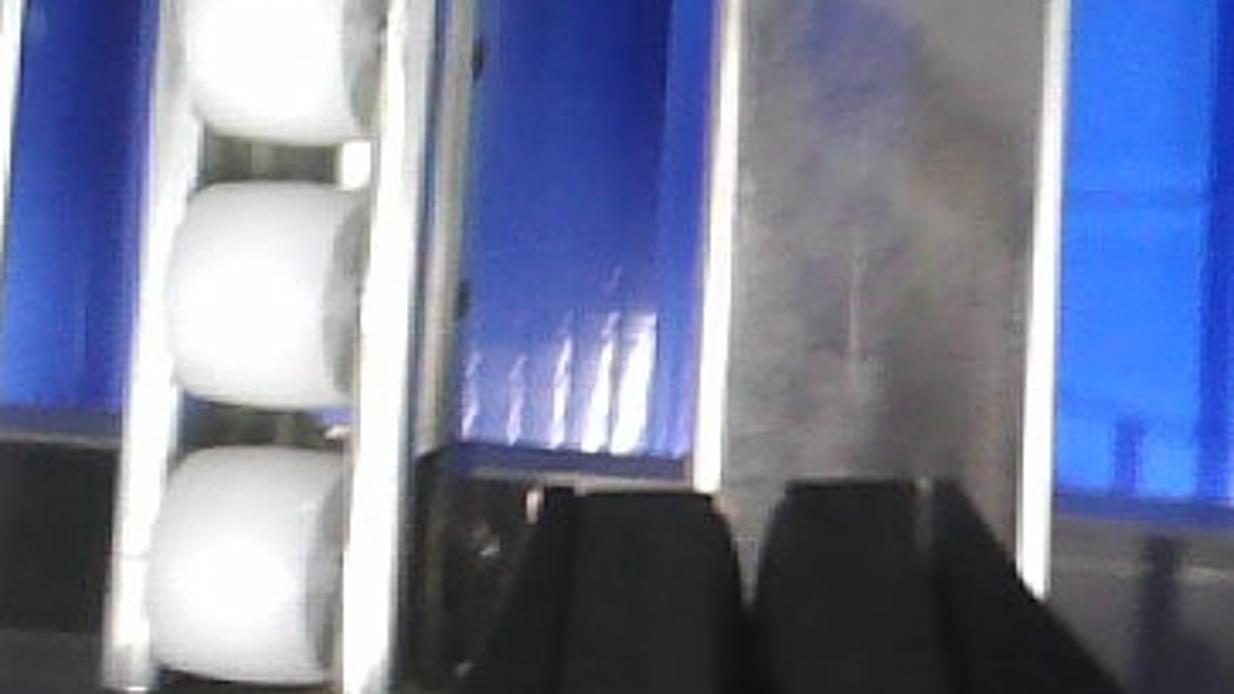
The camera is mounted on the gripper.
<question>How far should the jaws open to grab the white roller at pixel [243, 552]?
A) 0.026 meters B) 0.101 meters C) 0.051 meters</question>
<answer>A</answer>
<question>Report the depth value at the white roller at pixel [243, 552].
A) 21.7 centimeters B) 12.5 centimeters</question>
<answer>A</answer>
